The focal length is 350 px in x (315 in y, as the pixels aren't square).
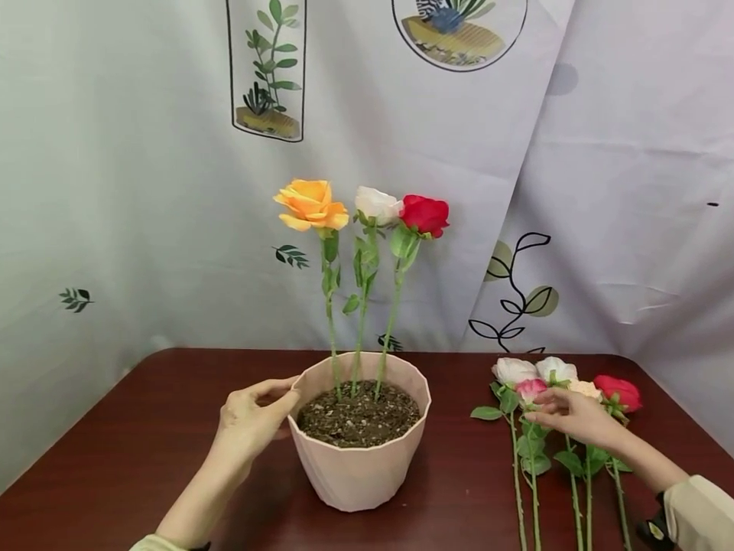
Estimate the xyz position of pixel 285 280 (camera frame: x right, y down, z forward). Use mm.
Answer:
(-142, 9, 656)

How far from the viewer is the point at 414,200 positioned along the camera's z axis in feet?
1.55

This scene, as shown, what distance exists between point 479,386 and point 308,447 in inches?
14.59

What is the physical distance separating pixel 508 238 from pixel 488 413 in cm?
34.1

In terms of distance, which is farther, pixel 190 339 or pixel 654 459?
pixel 190 339

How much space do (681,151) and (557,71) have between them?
0.746ft

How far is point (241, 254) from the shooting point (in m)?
0.65

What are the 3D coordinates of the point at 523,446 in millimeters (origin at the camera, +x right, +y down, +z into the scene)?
(237, 289, 505)

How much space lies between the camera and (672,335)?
1.823ft

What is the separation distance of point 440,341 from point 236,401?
43.0 centimetres

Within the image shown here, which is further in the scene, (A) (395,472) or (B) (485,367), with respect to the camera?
(B) (485,367)

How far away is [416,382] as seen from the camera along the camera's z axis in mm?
470

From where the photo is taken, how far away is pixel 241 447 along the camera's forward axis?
0.35 meters

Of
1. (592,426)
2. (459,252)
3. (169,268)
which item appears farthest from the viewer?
(169,268)

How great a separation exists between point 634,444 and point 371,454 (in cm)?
28.7

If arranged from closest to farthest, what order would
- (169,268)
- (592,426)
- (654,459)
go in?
(654,459) → (592,426) → (169,268)

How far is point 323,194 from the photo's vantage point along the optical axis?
43.5 cm

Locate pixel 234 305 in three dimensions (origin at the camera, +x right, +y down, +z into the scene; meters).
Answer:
(-0.234, 0.060, 0.674)

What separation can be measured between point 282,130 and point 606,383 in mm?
696

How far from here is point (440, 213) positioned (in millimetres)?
477

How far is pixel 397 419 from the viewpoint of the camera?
45.3cm

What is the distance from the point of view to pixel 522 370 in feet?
1.97

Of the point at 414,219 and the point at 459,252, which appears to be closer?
the point at 414,219
